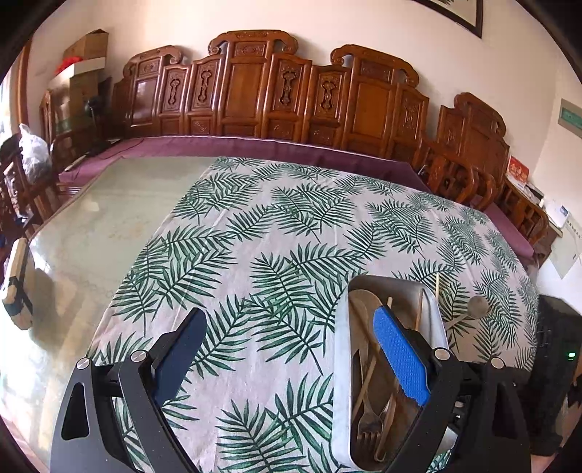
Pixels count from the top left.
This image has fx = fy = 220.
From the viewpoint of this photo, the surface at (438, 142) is 1.027 m away.
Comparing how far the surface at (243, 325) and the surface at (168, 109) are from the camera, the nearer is the surface at (243, 325).
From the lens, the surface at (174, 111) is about 1.041 m away.
